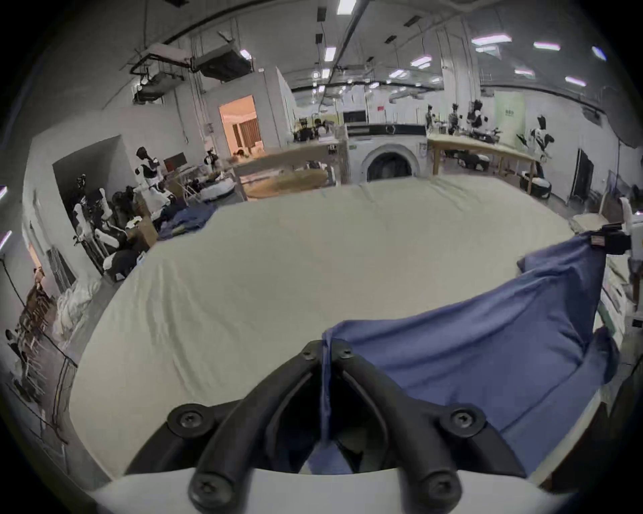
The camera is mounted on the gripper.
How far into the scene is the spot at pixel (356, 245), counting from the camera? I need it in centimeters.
That's 45.5 centimeters.
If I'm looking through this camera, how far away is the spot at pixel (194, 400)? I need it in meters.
Roughly 0.195 meters.
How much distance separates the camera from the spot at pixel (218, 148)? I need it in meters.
Close to 4.813 meters.
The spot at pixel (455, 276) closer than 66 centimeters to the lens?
yes
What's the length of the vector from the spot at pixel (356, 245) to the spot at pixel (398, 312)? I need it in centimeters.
It's about 20.6 centimeters.
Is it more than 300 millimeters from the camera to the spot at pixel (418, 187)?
yes
